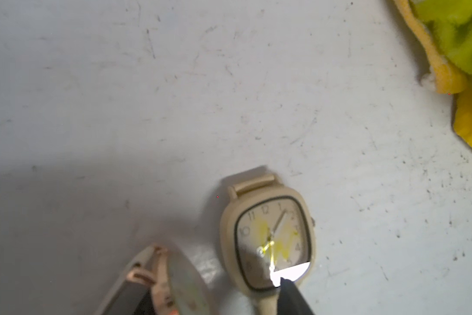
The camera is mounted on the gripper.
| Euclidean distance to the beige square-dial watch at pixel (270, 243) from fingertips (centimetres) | 2.2 |
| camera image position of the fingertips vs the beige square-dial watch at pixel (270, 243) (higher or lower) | lower |
